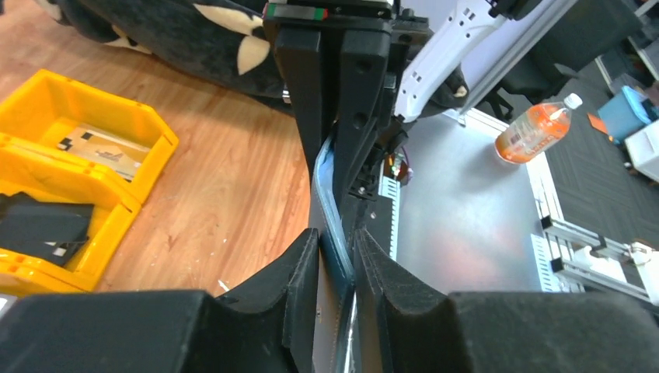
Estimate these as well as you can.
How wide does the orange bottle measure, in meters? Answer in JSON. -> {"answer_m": 0.098}
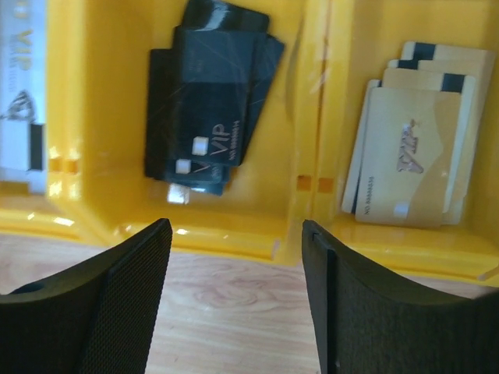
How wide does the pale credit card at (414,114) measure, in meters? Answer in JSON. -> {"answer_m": 0.054}
